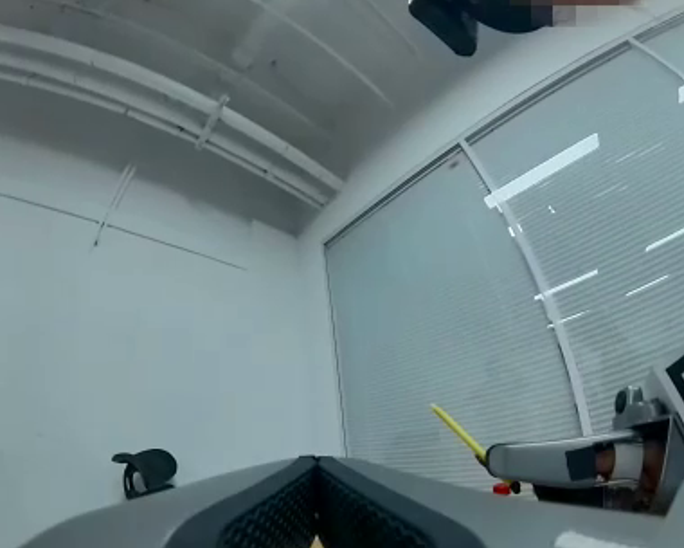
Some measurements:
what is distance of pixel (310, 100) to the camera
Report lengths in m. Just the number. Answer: 2.15
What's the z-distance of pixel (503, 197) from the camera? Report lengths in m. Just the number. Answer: 1.11
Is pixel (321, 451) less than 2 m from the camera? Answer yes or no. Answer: Yes
